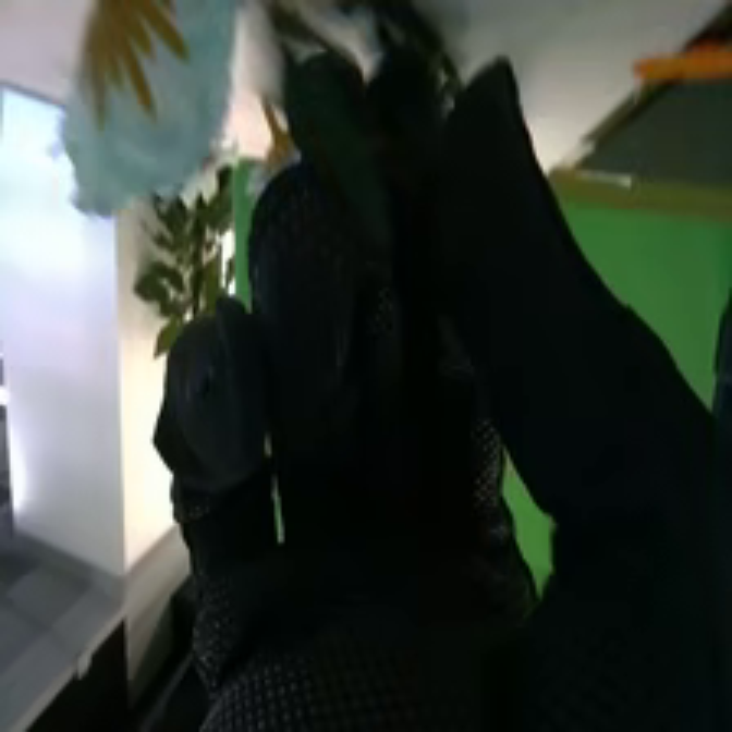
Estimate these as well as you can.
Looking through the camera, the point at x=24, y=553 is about 2.92 metres away.
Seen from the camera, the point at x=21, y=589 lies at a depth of 2.76 metres.
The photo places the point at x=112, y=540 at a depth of 2.77 metres.
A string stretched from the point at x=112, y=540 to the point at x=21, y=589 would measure 0.70 metres.
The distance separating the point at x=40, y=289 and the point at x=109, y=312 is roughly 0.54 metres.
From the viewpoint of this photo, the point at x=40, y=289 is 2.62 metres away.
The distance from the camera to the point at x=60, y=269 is 2.58 metres.
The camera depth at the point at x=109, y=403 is 2.65 metres.
